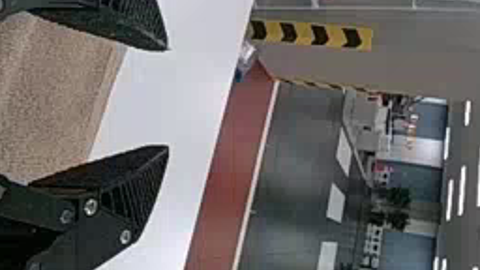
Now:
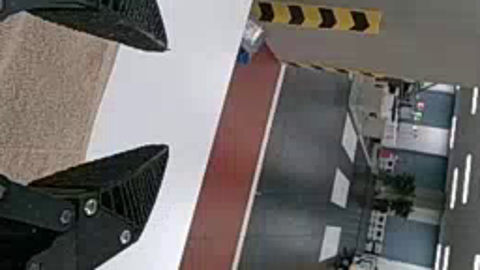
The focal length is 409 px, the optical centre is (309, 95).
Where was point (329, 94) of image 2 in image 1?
[322, 109]
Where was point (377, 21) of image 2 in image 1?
[370, 37]
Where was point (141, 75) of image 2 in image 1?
[133, 117]
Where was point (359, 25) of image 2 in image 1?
[351, 42]
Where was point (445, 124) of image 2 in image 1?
[438, 136]
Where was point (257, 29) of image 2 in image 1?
[250, 47]
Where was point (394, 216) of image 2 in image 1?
[390, 229]
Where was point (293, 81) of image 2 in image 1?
[286, 97]
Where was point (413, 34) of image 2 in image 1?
[405, 50]
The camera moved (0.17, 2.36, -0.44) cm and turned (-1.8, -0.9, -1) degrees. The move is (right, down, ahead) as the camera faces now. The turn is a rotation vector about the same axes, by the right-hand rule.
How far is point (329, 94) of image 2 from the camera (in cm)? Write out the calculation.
In image 1: (322, 109)
Lens distortion: small
Without the rotation = (322, 109) rotated by (1.8, 0.9, 1) degrees = (328, 96)
Disparity in y = 96 - 94 = 2 px, too small to triangulate
Estimated depth ≈ 536.1 cm
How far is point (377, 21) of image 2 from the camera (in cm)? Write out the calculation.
In image 1: (370, 37)
Lens distortion: small
Without the rotation = (370, 37) rotated by (1.8, 0.9, 1) degrees = (378, 25)
Disparity in y = 25 - 21 = 4 px, too small to triangulate
Estimated depth ≈ 227.9 cm
